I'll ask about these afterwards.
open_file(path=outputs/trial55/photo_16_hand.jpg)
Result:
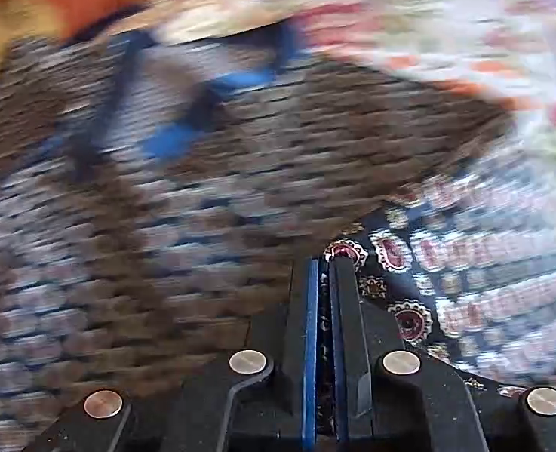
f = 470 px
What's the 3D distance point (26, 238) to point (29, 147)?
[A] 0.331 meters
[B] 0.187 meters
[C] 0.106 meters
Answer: [C] 0.106 meters
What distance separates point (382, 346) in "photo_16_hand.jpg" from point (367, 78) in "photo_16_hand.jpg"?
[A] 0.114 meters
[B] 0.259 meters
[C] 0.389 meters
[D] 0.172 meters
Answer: [B] 0.259 meters
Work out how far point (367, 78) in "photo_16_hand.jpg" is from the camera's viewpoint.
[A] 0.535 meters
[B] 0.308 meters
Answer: [B] 0.308 meters
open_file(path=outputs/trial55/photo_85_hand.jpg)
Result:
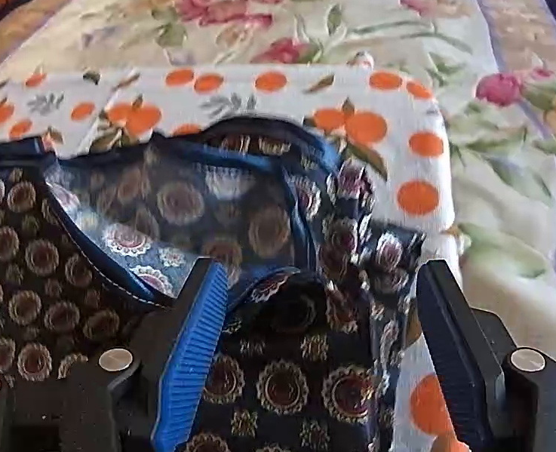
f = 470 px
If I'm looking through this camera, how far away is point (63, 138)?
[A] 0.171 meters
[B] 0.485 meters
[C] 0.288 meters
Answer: [C] 0.288 meters
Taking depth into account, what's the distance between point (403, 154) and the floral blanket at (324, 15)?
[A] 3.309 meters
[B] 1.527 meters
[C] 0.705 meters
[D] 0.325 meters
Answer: [C] 0.705 meters
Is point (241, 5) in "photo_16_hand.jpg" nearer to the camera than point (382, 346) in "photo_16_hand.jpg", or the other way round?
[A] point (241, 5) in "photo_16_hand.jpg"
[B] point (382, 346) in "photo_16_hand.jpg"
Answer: [B] point (382, 346) in "photo_16_hand.jpg"
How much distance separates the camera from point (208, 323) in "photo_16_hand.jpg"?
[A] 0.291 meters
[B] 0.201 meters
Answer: [B] 0.201 meters
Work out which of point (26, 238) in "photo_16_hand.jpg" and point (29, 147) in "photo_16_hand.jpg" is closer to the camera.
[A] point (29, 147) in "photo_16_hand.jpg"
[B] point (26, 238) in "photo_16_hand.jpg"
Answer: [B] point (26, 238) in "photo_16_hand.jpg"
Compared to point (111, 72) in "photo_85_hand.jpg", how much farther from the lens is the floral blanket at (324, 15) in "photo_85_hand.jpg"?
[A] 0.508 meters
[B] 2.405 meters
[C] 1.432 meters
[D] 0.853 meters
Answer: [A] 0.508 meters
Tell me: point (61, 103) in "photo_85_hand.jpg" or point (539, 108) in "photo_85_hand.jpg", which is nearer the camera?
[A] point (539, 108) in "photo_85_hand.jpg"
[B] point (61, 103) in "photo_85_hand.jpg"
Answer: [B] point (61, 103) in "photo_85_hand.jpg"
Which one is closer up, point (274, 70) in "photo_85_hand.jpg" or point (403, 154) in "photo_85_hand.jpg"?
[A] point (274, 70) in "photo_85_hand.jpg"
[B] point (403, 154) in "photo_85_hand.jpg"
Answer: [B] point (403, 154) in "photo_85_hand.jpg"
